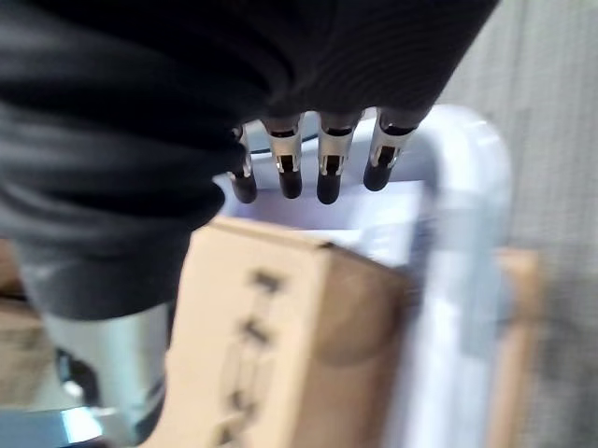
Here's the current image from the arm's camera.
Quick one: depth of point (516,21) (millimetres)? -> 599 mm.
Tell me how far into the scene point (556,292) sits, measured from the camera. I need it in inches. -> 18.7 in.
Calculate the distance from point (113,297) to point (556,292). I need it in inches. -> 25.1 in.
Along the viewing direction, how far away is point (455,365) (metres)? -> 0.144 m.
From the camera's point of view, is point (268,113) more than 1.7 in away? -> Yes.
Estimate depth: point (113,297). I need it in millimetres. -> 61 mm.
